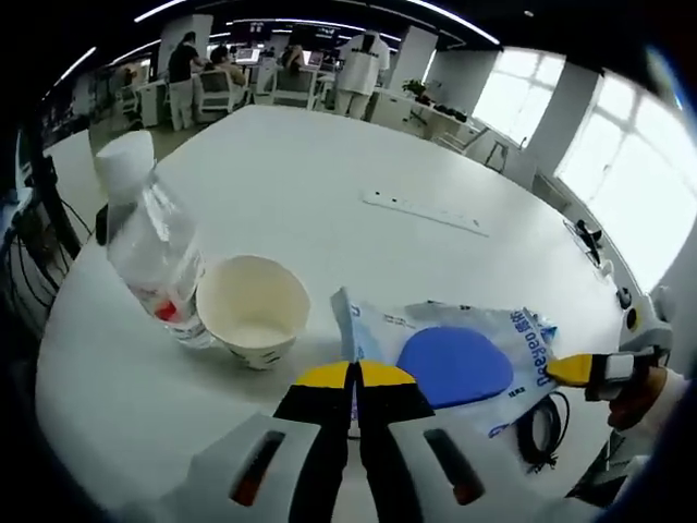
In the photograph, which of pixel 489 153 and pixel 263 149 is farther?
pixel 489 153

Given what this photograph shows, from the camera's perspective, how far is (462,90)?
140.41 inches

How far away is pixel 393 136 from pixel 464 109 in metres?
4.45

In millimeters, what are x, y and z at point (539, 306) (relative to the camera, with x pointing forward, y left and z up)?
(328, -352, -89)

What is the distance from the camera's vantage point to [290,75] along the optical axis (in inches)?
65.86

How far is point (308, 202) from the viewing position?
1.117ft

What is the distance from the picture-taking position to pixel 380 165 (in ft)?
1.67

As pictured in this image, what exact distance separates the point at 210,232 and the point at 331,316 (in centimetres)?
18.8

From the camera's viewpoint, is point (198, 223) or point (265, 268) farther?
point (198, 223)

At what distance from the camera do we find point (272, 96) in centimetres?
183.5

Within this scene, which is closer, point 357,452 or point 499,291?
point 357,452

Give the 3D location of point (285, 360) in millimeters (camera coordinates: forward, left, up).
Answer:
(183, 62, -88)

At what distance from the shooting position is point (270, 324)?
19.2 cm

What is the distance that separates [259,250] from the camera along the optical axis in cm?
25.5

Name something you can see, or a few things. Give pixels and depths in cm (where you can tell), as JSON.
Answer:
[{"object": "wipes pack", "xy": [523, 340]}, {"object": "paper cup", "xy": [253, 311], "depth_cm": 18.0}]

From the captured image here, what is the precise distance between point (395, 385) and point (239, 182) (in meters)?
0.38

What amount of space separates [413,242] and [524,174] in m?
1.42

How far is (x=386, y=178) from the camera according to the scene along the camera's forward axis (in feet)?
1.52
